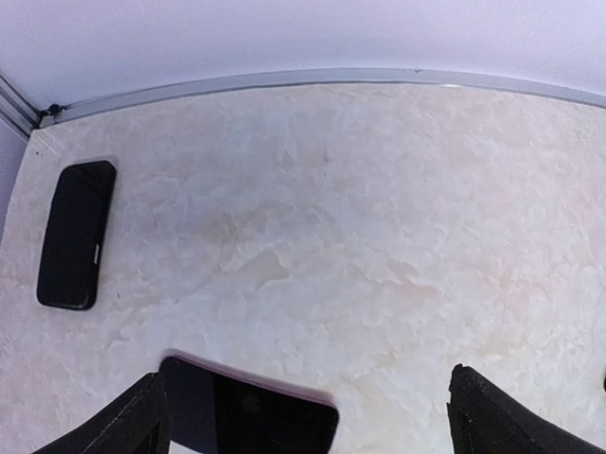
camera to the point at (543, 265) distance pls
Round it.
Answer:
26 cm
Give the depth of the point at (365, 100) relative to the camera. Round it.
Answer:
32 cm
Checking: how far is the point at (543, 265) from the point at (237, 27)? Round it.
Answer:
38 cm
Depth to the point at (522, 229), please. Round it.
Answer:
27 cm
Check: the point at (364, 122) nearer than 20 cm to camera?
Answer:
no
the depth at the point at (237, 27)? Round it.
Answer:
29 cm
